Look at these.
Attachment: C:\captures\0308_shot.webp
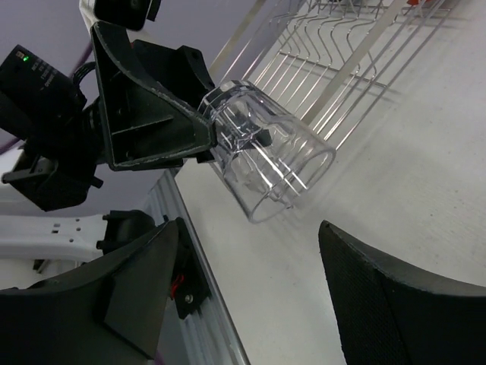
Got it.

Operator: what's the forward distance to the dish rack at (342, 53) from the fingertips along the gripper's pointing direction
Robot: 38.4 cm
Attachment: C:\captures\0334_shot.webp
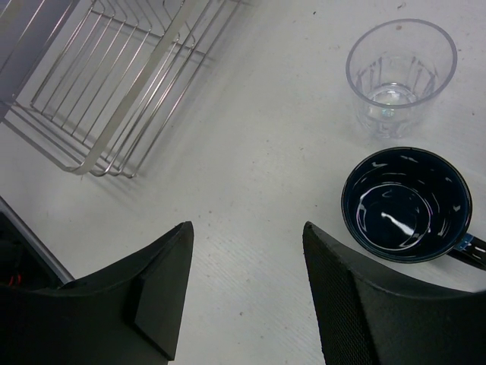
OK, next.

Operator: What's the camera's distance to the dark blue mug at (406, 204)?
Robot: 29.0 cm
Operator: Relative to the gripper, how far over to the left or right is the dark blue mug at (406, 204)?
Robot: Right by 15.4 cm
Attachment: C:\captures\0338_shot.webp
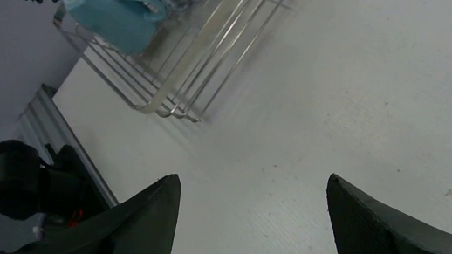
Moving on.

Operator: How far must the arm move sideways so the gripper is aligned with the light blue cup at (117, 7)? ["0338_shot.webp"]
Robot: Left by 18.5 cm
